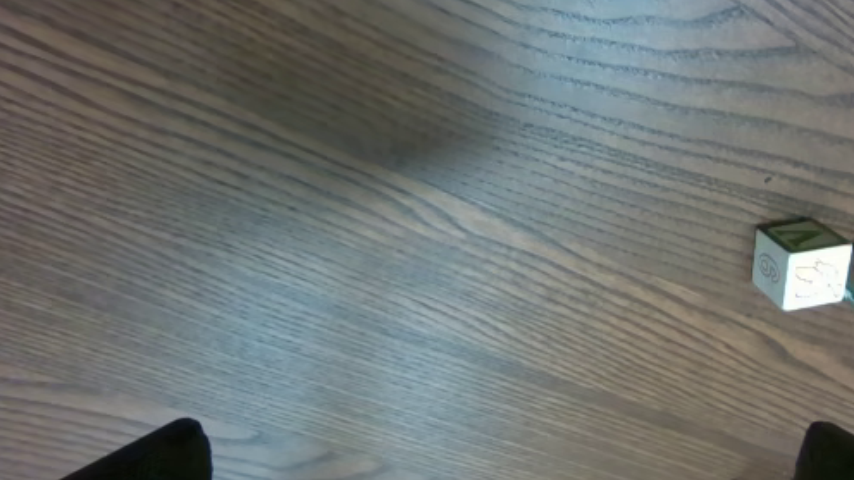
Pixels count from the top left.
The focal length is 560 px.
Should you shift left or right to be lined up with the block at (799, 252)?
Right.
Compute the distance along the gripper's forward axis from the finger tips to the block at (799, 252). No need to be exact.
0.15 m.
